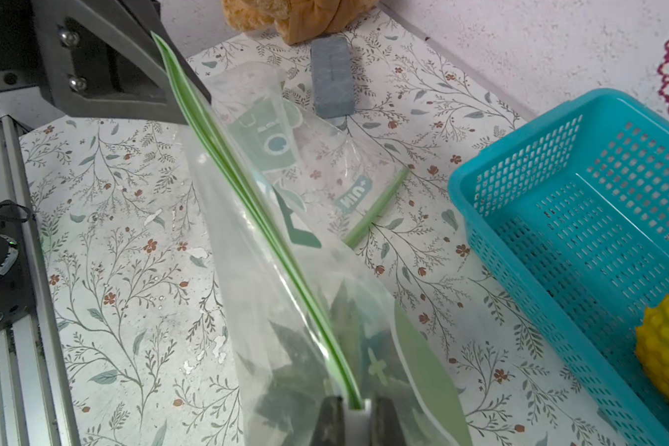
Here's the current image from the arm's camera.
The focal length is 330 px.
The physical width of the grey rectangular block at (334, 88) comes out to 6.7 cm.
